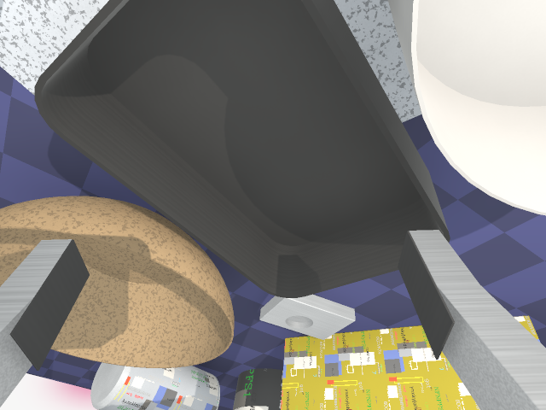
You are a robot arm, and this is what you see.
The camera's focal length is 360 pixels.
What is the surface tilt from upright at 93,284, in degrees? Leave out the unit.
48

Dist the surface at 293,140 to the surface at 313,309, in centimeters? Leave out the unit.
15.4

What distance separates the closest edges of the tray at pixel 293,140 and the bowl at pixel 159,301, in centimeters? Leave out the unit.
0.8

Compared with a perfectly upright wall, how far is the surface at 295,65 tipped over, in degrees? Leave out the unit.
90

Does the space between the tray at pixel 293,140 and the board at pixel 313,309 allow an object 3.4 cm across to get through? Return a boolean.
true

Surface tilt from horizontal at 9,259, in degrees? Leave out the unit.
51

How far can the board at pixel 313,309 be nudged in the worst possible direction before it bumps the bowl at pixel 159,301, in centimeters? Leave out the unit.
5.0

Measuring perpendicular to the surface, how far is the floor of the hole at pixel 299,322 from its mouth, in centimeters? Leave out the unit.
0.6

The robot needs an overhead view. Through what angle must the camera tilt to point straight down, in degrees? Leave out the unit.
47

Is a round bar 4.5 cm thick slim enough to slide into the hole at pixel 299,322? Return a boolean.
false

